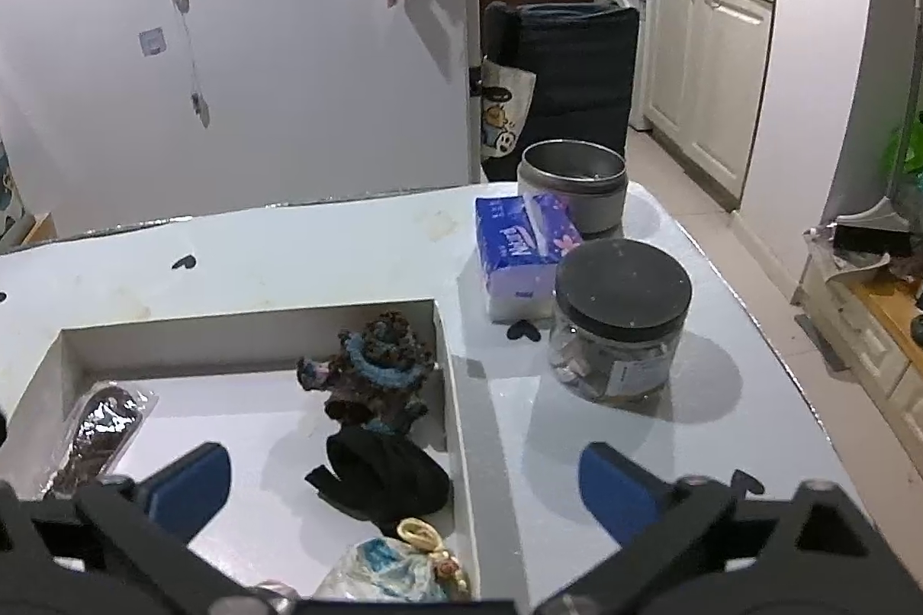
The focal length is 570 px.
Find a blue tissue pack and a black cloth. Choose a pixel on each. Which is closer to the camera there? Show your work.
Blue tissue pack: at (518, 255), depth ≈ 43.4 cm
Black cloth: at (382, 479), depth ≈ 31.2 cm
Depths: 31.2 < 43.4
Closer: black cloth
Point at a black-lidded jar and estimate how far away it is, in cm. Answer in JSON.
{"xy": [619, 293], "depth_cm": 36.0}
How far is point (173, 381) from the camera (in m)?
0.429
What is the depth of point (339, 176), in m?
1.275
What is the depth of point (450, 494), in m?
0.331
